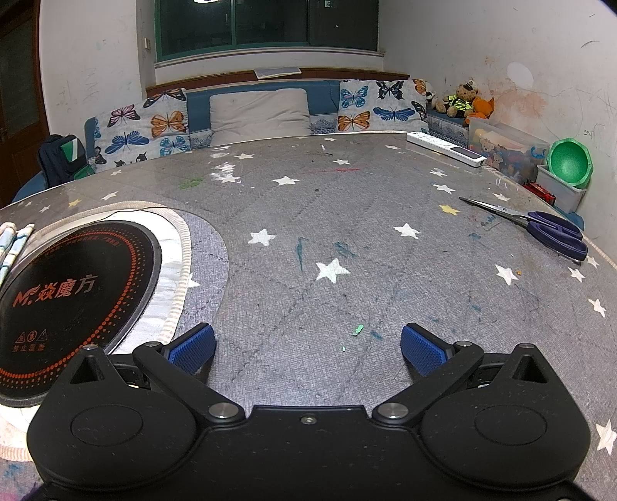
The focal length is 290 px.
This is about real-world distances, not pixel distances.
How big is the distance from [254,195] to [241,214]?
43 millimetres

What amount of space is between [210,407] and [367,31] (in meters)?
2.97

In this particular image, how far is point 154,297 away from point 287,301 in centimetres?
9.9

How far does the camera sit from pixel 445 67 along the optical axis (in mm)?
1512

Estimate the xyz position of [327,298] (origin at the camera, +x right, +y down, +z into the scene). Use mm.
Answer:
(10, 22, 186)

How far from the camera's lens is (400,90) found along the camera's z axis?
157.9 centimetres

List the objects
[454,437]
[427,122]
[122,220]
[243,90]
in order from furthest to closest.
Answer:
1. [427,122]
2. [243,90]
3. [122,220]
4. [454,437]

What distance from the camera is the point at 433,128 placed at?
162.0cm

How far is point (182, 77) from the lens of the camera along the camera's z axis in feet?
5.41

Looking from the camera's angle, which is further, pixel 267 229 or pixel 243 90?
pixel 243 90

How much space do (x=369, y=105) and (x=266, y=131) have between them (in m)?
0.66

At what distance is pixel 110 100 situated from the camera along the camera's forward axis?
122.3 cm

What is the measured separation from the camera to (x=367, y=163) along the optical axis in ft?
1.29

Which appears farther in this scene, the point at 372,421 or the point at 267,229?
the point at 267,229

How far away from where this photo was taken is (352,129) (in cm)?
158.7

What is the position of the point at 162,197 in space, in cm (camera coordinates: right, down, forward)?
(-18.7, -8.3, 31.8)

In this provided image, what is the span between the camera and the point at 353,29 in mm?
1940

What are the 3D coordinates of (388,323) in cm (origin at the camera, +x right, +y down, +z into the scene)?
(4.6, 3.6, 16.9)

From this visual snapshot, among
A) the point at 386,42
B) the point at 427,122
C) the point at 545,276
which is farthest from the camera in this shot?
the point at 386,42

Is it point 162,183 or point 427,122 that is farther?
point 427,122

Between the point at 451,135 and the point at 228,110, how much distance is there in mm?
1330

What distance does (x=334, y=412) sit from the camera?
61 mm

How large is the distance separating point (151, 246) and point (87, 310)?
87 millimetres
